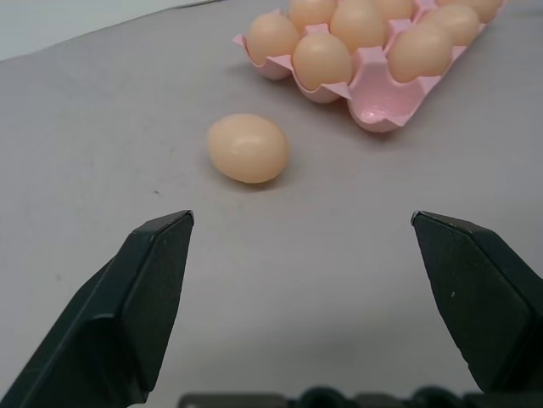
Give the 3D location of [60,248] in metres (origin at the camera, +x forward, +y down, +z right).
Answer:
(0.172, 0.022, -0.110)

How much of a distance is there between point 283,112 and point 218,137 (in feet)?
0.229

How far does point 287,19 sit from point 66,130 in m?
0.169

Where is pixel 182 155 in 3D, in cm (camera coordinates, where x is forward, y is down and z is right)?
(21.2, -3.2, -5.7)

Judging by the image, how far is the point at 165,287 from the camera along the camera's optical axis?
7.7cm

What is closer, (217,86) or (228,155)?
(228,155)

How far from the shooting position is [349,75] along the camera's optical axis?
0.223m

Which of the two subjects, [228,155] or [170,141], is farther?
[170,141]

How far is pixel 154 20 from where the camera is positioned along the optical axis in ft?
0.999

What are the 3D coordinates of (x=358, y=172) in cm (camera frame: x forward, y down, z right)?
(20.7, -2.1, 5.3)

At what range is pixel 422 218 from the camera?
0.099 m

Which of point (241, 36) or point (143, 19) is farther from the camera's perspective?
point (143, 19)

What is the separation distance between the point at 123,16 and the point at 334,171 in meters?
0.257

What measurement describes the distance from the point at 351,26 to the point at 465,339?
0.720ft

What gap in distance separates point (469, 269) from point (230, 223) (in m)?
0.128

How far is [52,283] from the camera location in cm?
16.1

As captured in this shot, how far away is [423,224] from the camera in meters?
0.098

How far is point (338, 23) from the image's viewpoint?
0.768 ft

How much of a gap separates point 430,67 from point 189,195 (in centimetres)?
17.7

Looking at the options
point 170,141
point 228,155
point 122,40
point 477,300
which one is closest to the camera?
point 477,300

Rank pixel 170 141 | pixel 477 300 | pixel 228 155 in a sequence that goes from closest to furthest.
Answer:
pixel 477 300, pixel 228 155, pixel 170 141

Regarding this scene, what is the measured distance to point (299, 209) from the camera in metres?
0.190

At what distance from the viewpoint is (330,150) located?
217mm
